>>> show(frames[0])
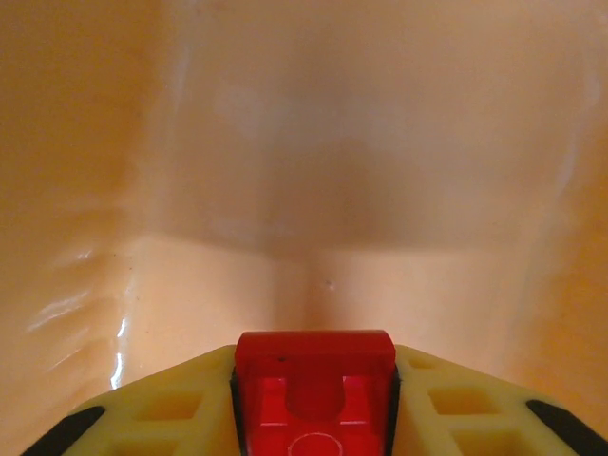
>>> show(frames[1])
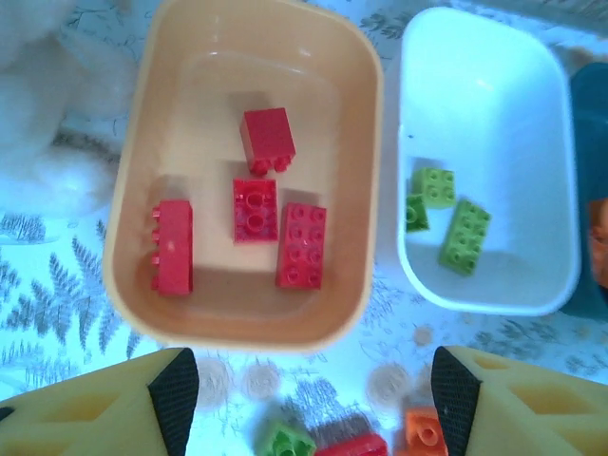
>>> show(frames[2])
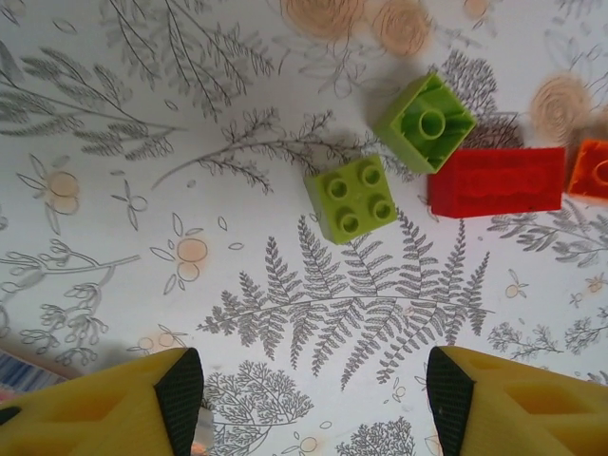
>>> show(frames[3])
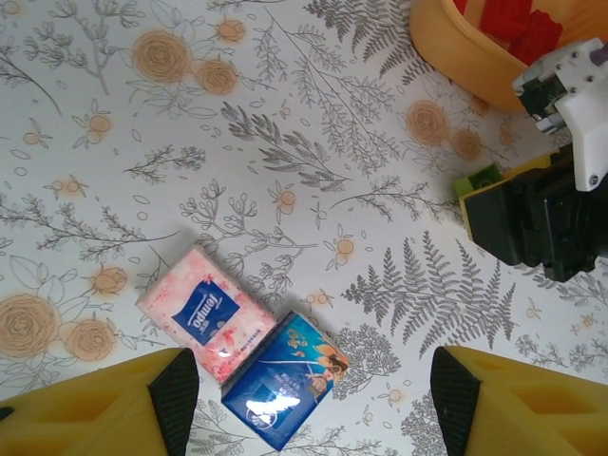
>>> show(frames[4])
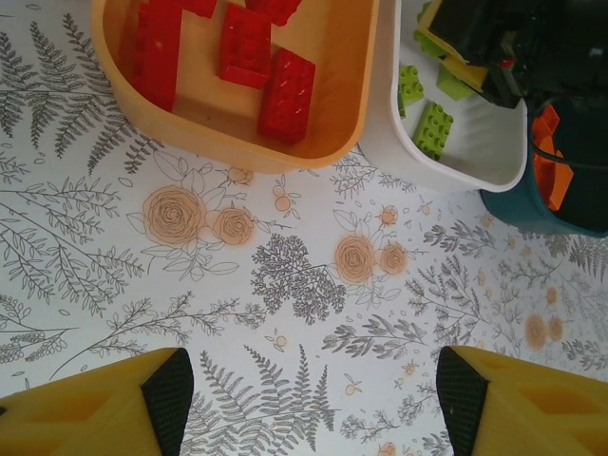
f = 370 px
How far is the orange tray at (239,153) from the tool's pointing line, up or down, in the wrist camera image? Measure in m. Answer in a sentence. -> In the gripper's frame, the orange tray at (239,153) sits relative to its pointing line, up or down, at 0.017 m up.
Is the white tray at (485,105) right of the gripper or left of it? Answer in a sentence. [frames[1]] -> The white tray at (485,105) lies to the gripper's right.
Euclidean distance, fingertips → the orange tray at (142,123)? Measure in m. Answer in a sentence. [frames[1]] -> The gap from the gripper tips to the orange tray at (142,123) is around 0.206 m.
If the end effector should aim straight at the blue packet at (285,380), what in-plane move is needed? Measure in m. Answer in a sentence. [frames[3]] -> The in-plane displacement between the gripper axis and the blue packet at (285,380) amounts to 0.016 m left and 0.121 m down.
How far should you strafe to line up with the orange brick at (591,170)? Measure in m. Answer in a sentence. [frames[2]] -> Seen from the wrist camera, the orange brick at (591,170) is offset from the fingertips by 0.154 m right.
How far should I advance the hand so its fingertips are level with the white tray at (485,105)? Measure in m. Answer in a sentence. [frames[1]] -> The approach-axis offset between the TCP and the white tray at (485,105) is 0.321 m.
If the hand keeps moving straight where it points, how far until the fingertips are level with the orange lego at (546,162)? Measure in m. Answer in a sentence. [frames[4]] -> For the fingertips to be even with the orange lego at (546,162), the arm must advance 0.337 m.
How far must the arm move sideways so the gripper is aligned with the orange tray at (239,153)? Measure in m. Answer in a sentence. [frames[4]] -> Laterally, the orange tray at (239,153) lies away from the gripper tips by 0.042 m left.
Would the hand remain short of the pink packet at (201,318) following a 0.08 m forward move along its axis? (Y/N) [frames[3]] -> Y
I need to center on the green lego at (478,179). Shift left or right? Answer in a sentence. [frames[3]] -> Measured against the claw, the green lego at (478,179) lies right.
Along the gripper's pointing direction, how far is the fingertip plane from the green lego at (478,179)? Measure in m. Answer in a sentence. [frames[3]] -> The axial distance from the jaws to the green lego at (478,179) is 0.219 m.
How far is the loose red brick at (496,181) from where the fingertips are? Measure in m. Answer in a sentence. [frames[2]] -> The gap from the gripper tips to the loose red brick at (496,181) is around 0.133 m.
